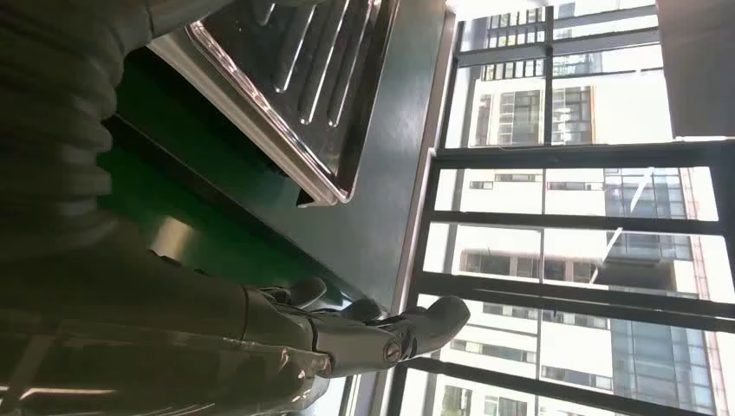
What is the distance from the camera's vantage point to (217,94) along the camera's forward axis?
0.27 m
